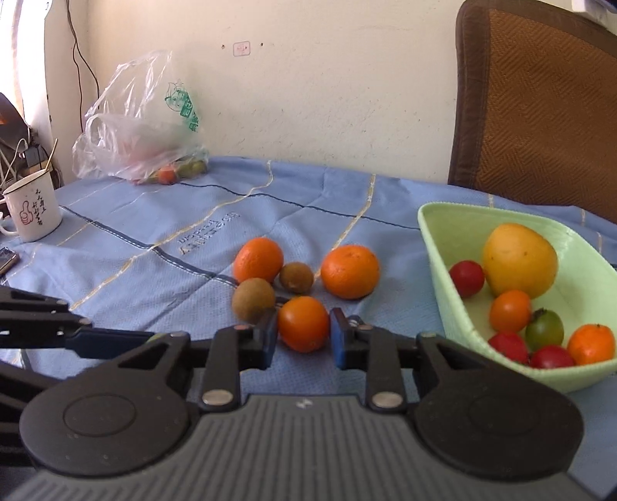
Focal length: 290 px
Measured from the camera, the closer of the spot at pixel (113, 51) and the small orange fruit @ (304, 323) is the small orange fruit @ (304, 323).
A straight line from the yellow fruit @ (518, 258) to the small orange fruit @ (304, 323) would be 5.8 inches long.
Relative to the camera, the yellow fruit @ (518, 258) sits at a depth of 6.0 inches.
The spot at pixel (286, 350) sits 6.3 inches from the camera.
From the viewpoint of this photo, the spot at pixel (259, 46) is 14.0 inches away.
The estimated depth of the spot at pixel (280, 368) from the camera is 5.9 inches.
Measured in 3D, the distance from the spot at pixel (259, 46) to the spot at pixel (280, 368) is 17.0 inches.
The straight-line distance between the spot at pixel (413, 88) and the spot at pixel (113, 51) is 27.7 inches.
